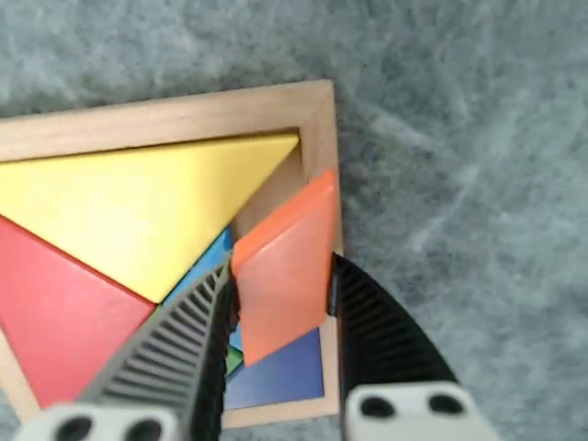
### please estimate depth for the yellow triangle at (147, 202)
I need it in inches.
4.8 in.

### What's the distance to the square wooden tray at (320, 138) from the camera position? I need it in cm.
11.4 cm.

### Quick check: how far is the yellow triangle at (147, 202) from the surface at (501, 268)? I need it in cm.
11.3 cm.

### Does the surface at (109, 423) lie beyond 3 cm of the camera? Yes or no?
Yes.

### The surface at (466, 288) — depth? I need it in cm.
14.1 cm.

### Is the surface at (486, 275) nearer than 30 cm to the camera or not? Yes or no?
Yes.

